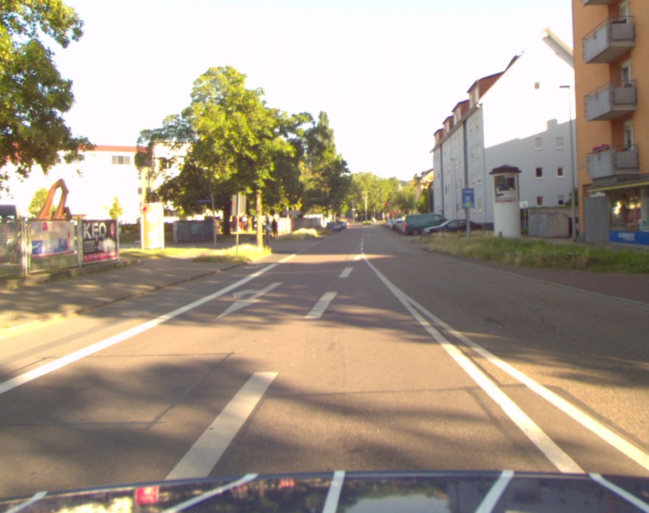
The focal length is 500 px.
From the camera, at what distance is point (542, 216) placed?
1261 inches

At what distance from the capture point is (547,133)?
45532 mm

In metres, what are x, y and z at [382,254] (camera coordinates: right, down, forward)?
(2.72, -0.12, 23.52)

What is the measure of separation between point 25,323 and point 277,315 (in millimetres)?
4511

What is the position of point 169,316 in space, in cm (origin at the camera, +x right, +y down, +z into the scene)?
(-302, 114, 987)

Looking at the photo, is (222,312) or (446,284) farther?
(446,284)

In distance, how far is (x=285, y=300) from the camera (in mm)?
11146

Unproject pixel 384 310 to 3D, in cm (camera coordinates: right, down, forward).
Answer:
(114, 100, 948)

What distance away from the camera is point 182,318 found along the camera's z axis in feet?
31.3

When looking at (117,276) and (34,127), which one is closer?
(34,127)

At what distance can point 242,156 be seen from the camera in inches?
994

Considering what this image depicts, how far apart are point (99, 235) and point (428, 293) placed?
1197cm

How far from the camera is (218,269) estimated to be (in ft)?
62.3

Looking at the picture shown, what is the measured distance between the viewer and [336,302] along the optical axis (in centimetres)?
1037

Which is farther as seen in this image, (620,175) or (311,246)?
(311,246)

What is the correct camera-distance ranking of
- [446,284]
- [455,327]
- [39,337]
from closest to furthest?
[455,327]
[39,337]
[446,284]

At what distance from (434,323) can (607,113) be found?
59.6 feet

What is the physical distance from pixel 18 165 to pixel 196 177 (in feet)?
83.6

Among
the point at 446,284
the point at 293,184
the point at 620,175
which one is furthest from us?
the point at 293,184

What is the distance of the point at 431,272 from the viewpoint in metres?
15.6

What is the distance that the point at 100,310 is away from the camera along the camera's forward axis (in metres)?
10.8

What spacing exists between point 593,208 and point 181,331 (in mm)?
23737

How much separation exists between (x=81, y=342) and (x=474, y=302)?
716 centimetres
